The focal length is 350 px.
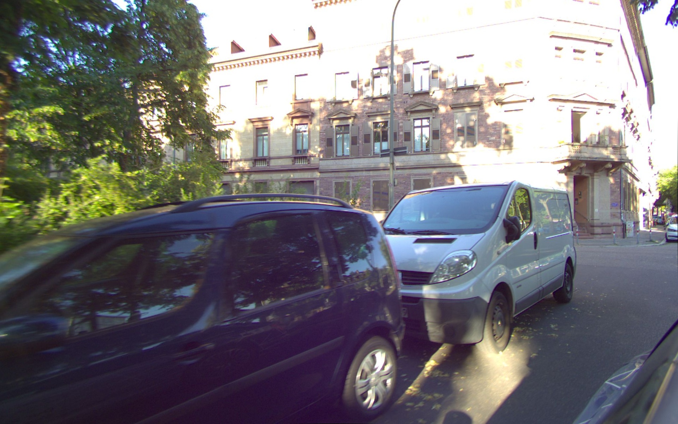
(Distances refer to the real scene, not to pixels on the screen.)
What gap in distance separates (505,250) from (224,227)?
3300 mm

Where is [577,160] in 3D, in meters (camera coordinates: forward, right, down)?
(21.06, 14.62, -2.75)

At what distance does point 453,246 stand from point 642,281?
640 centimetres

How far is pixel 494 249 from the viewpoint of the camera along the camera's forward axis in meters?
3.86

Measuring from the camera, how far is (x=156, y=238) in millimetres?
1802

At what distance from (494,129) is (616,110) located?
819cm

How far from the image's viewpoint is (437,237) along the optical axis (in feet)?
13.5

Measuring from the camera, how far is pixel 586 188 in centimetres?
2245

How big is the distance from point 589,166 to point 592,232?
3.97m

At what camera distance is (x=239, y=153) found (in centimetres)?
2797

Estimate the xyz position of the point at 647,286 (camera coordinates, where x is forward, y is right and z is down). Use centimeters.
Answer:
(696, 622, 149)

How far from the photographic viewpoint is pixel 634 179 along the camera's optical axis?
2726cm

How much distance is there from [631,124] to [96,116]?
34.4 metres

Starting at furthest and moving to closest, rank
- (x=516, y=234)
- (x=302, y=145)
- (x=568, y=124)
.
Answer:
1. (x=302, y=145)
2. (x=568, y=124)
3. (x=516, y=234)

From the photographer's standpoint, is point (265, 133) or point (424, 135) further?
point (265, 133)

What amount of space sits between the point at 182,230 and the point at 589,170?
26232 millimetres

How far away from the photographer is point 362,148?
81.3 ft

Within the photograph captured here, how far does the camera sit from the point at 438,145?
908 inches

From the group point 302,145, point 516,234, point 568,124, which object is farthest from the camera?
point 302,145

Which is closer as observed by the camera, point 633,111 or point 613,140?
point 613,140

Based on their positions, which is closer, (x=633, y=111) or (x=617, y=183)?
(x=617, y=183)

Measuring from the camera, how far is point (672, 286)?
6.84m

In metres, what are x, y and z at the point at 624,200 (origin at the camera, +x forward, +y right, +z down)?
(22.66, 18.73, -0.49)
